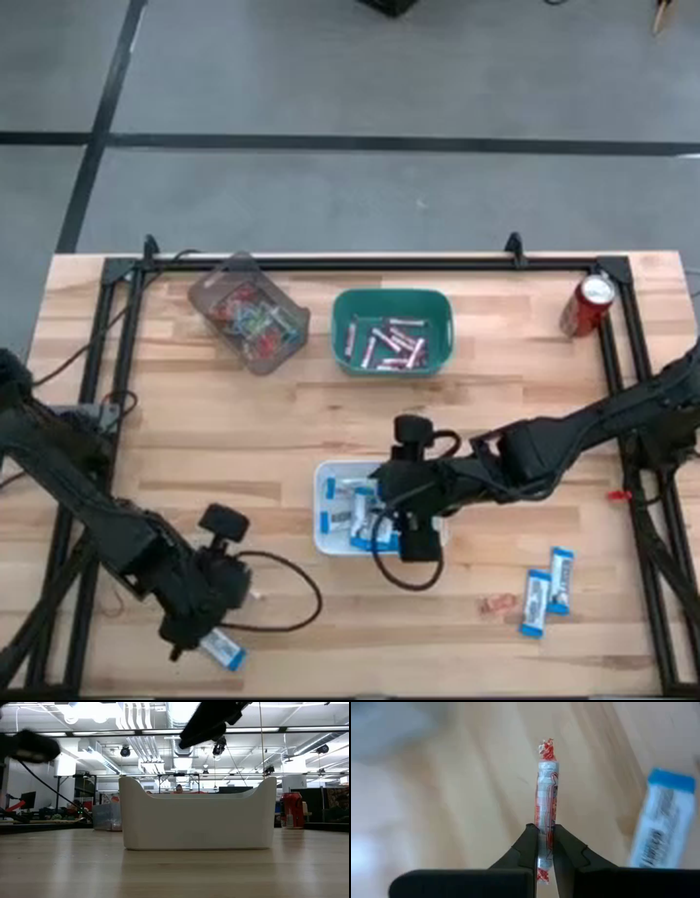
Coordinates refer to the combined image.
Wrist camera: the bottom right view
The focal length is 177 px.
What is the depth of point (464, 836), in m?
0.15
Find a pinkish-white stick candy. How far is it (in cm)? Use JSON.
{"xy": [545, 788], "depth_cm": 9.5}
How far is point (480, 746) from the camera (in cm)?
15.8
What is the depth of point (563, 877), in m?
0.08
